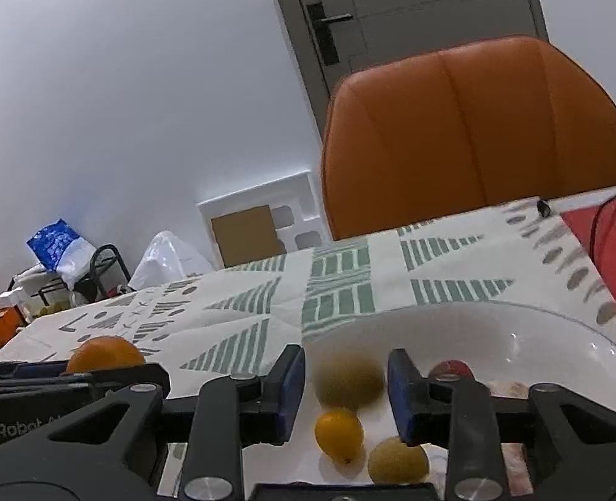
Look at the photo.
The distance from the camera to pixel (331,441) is 19.8 cm.
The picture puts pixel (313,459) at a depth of 21.5 cm.
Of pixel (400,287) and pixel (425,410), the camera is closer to pixel (425,410).
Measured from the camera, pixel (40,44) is 159.5 cm away.
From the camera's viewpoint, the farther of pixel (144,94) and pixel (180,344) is pixel (144,94).
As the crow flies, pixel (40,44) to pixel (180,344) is 187.9 cm.
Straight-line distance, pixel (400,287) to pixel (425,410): 25.8 cm.
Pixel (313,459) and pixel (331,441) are 2.6 cm apart.
